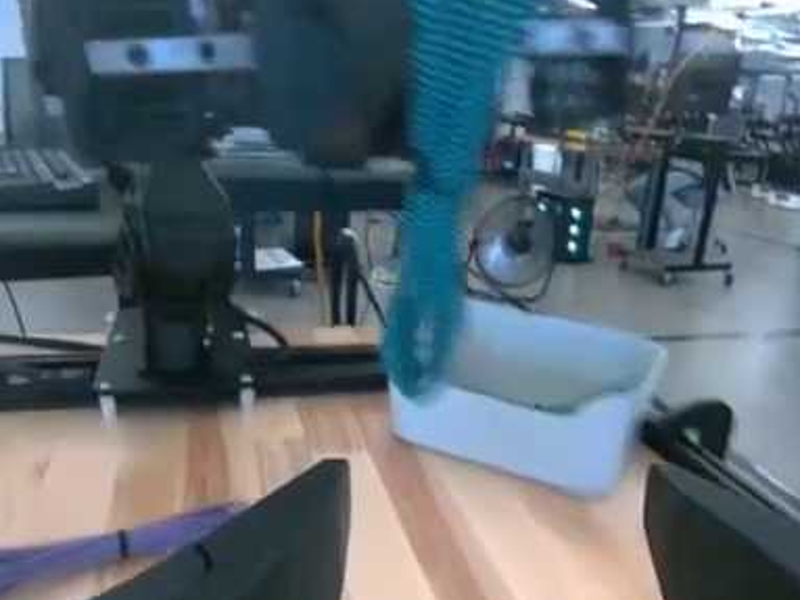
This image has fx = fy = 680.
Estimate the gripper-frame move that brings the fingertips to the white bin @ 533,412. right: 2.2 in, down: 5.3 in, forward: 13.2 in
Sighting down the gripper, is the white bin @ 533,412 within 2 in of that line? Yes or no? no
